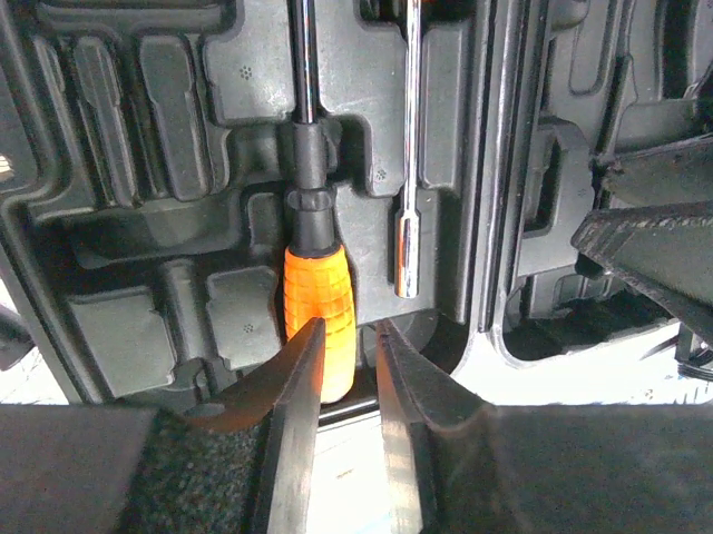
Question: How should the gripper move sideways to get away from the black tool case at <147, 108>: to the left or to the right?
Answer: Right

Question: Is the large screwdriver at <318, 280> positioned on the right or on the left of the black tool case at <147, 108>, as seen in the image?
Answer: Right

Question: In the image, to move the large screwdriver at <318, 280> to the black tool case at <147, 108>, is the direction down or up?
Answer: Up

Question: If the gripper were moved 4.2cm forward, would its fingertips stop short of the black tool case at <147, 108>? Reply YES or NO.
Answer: NO

